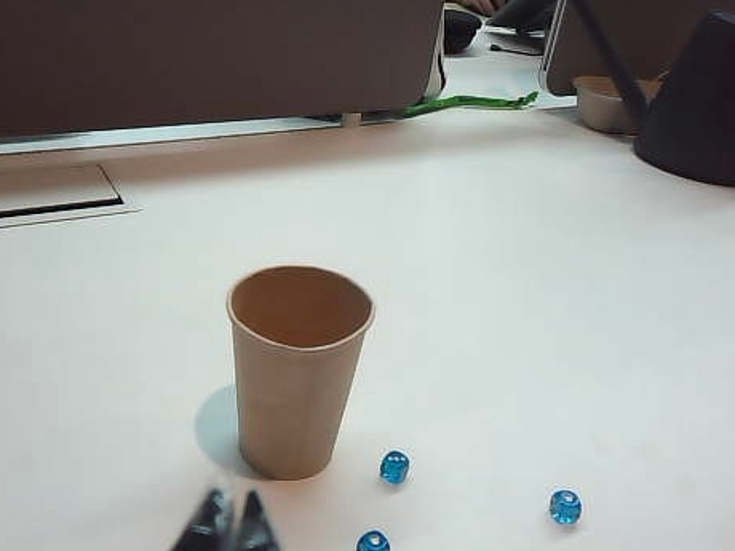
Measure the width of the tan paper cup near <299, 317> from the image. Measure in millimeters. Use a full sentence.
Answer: The real width of the tan paper cup near <299, 317> is roughly 58 mm.
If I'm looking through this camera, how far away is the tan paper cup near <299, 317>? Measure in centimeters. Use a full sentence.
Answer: From where the picture was taken, the tan paper cup near <299, 317> is about 39.9 cm away.
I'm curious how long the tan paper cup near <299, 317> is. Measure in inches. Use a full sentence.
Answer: The maximum extent of the tan paper cup near <299, 317> is roughly 4.3 in.
